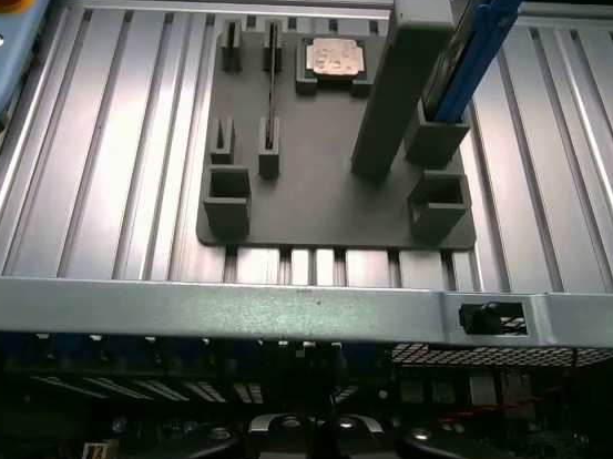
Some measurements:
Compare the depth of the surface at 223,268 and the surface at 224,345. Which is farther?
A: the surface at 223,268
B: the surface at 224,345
A
